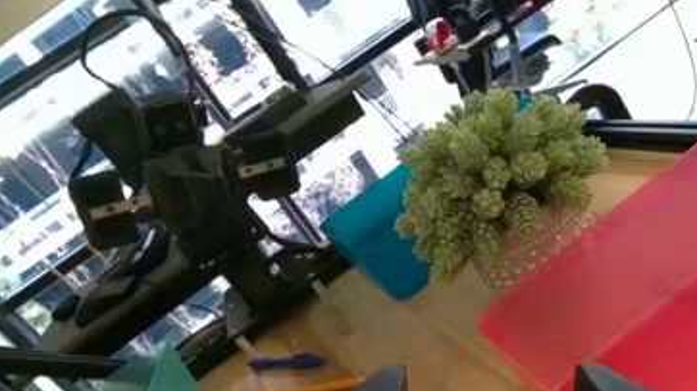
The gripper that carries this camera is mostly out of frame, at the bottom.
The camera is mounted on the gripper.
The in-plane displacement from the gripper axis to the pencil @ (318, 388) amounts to 11.1 cm to the left and 21.2 cm down.
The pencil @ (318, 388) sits 52.7 cm from the camera.
